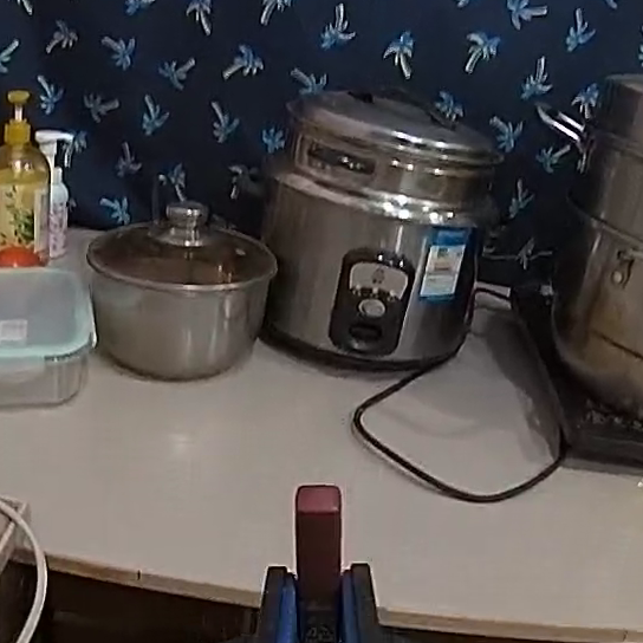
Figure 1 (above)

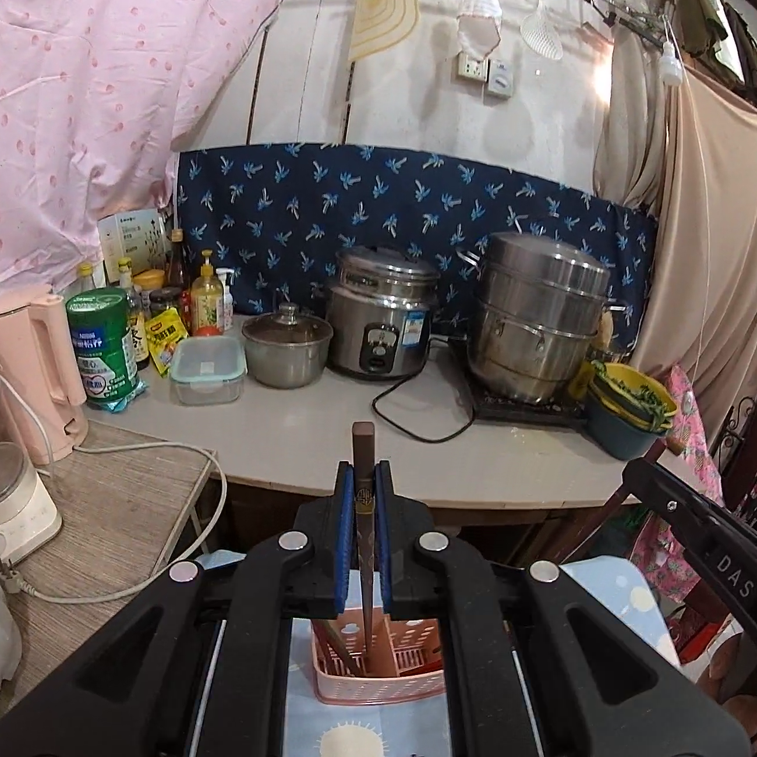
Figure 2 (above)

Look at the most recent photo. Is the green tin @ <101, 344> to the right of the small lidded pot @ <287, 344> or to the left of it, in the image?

Left.

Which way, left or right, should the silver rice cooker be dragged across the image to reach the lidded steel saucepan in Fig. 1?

Left.

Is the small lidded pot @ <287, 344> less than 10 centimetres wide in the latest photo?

No.

